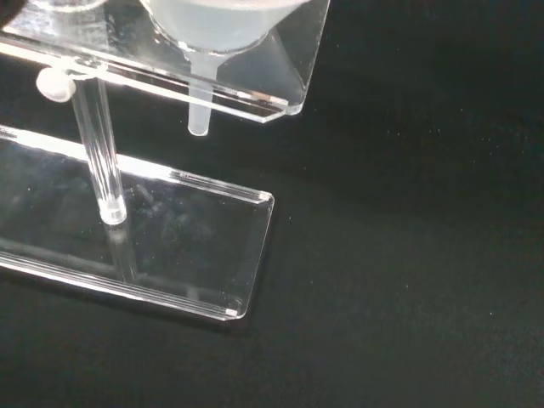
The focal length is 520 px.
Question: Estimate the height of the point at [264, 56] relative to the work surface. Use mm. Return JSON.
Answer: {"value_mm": 180}

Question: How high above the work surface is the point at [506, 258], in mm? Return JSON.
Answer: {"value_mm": 0}

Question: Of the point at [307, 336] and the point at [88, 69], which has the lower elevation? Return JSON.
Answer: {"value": "point at [307, 336]"}

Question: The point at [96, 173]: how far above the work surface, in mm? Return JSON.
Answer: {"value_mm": 59}

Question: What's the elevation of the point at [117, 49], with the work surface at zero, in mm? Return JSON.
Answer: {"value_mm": 178}

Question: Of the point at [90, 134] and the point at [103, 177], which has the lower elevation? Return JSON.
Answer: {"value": "point at [103, 177]"}

